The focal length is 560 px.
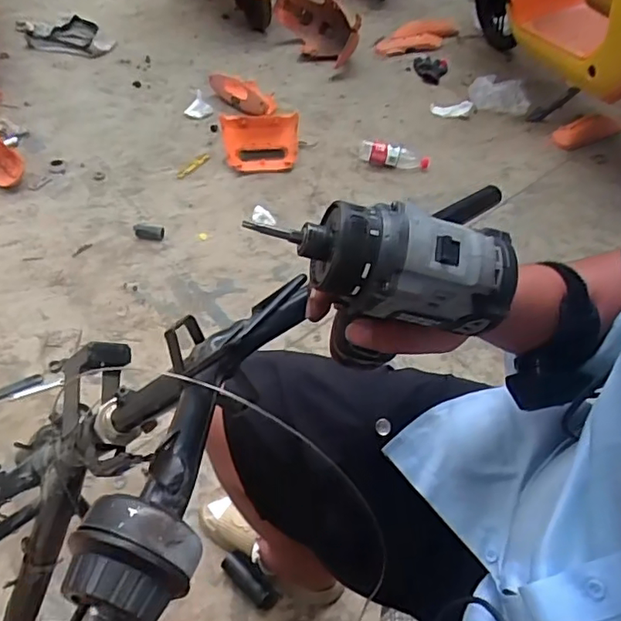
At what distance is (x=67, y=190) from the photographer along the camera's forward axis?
5.344ft

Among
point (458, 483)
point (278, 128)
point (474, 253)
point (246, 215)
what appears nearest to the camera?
point (474, 253)

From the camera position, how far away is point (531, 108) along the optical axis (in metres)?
2.021

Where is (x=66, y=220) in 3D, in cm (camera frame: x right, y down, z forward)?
(-67.0, -24.7, 152.4)

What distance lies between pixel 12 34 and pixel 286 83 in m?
1.107

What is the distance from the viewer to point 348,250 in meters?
0.264

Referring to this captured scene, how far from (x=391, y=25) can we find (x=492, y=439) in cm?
252.7

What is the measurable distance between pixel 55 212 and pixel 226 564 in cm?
109.6

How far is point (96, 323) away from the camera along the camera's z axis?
129.1 centimetres

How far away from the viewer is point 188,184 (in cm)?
168.1

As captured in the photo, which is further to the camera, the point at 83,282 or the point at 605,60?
the point at 605,60

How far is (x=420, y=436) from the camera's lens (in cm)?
52.4

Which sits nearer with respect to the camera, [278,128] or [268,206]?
[268,206]

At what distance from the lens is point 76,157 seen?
1738mm

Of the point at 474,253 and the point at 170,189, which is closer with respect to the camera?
the point at 474,253

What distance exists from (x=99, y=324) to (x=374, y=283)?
1146mm

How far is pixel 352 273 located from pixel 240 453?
369 mm

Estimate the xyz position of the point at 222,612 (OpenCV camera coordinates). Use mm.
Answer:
(-144, 495, 912)

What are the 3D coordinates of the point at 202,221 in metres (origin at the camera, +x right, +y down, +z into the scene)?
(-0.304, -0.251, 1.566)

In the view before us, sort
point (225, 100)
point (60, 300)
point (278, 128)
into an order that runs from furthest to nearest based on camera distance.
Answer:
1. point (225, 100)
2. point (278, 128)
3. point (60, 300)

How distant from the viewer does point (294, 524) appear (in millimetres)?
583

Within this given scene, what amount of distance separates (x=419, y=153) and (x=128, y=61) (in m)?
1.244

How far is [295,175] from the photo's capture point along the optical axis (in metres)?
1.725
